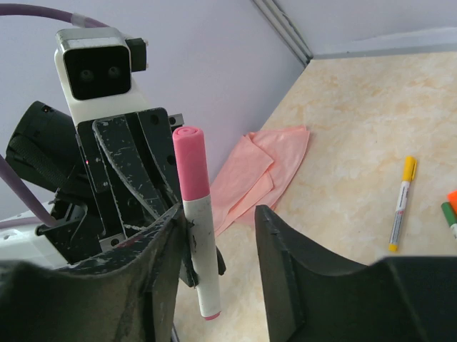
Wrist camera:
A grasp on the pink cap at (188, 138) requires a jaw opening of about 0.5in.
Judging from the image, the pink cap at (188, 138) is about 1.2in long.
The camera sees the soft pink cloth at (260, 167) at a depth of 25.4in.
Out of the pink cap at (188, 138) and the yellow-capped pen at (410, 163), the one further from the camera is the yellow-capped pen.
